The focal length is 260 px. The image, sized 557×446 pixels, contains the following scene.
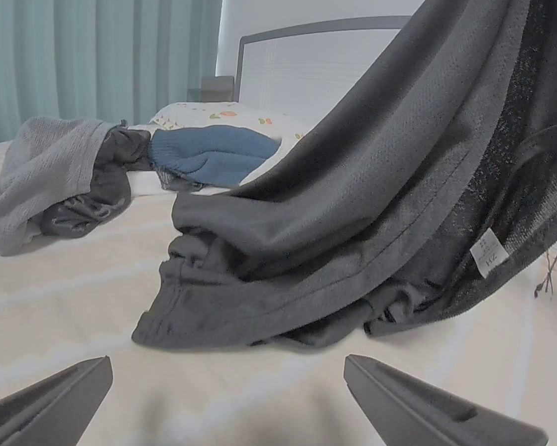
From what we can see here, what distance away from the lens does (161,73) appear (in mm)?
1257

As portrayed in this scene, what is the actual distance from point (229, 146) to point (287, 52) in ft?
2.57

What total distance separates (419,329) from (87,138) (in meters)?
0.41

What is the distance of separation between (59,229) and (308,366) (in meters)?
0.28

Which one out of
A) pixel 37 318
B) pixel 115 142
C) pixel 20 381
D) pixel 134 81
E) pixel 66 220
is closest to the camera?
pixel 20 381

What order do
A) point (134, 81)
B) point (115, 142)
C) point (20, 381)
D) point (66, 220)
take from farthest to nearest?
point (134, 81)
point (115, 142)
point (66, 220)
point (20, 381)

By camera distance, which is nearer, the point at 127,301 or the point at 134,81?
the point at 127,301

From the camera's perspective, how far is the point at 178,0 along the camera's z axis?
3.586 feet

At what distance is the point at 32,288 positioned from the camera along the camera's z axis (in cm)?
15.4

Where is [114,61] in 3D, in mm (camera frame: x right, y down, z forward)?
(-793, -847, 1016)

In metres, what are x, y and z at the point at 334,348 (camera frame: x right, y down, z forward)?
(0.044, 0.092, 0.183)

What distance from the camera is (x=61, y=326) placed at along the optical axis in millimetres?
136

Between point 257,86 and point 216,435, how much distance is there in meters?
1.24

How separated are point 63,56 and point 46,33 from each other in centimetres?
15.2

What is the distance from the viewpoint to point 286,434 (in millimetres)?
119

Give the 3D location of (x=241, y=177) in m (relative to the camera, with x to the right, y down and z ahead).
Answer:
(-0.056, -0.072, 0.396)

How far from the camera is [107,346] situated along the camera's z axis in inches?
5.41

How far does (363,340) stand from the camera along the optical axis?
0.19 meters

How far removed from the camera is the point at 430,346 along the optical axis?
0.644 ft

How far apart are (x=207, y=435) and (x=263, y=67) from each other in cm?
123.8

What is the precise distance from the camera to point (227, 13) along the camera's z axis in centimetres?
121.8

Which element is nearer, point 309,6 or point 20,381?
point 20,381

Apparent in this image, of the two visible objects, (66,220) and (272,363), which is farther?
(66,220)
